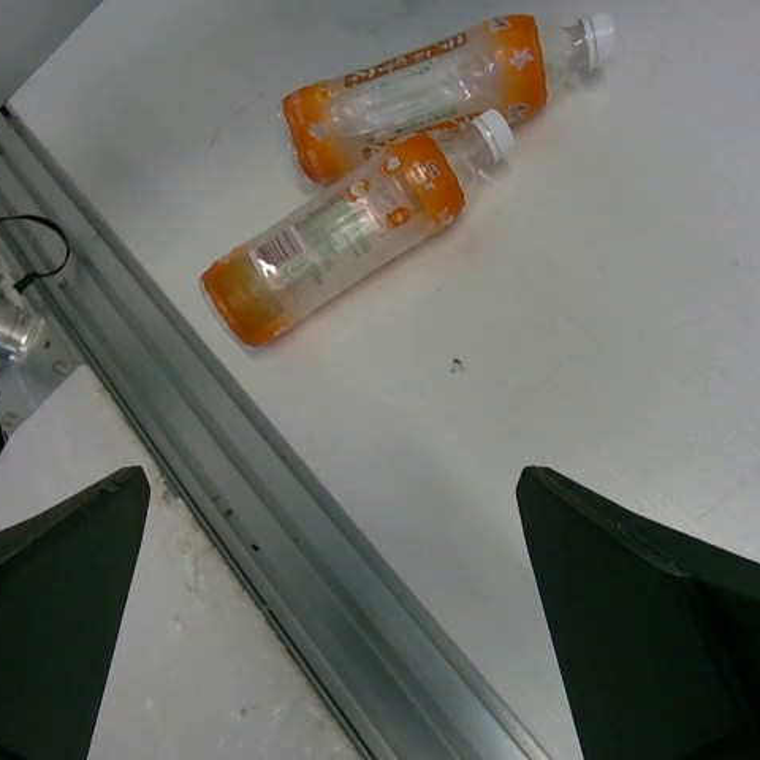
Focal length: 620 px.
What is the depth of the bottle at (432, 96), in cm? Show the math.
True size: about 21.5 cm
Endpoints: (293, 147), (613, 31)
Size in the image = sqrt((613 - 293)^2 + (147 - 31)^2) = 340 px
Distance = focal length * true size / size in the image = 620 * 21.5 / 340 = 39.2 cm
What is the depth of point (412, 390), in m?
0.401
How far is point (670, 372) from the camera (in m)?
0.351
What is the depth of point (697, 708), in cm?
7.6
